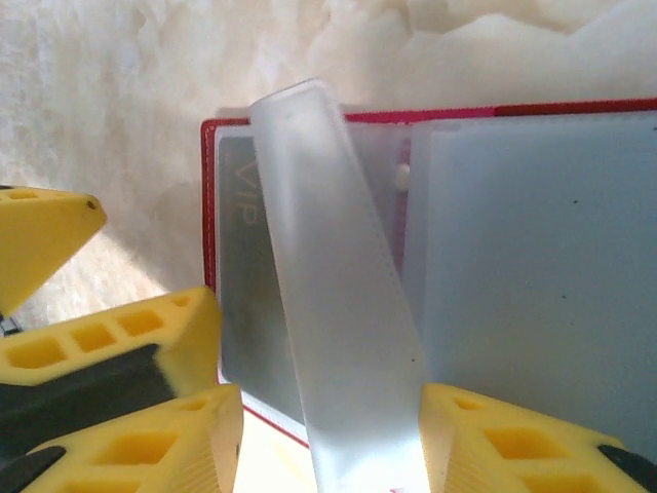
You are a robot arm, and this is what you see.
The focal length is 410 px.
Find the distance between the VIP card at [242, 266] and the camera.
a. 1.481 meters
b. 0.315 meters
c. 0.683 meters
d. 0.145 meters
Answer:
d
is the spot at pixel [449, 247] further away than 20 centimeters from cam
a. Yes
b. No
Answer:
b
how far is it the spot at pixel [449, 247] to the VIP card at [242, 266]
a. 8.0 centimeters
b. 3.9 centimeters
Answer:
a
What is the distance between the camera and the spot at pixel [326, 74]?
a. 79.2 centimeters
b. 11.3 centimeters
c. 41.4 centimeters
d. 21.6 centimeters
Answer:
b
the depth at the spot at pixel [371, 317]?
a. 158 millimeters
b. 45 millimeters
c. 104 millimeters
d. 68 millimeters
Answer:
c
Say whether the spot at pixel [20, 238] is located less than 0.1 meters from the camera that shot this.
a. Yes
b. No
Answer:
b
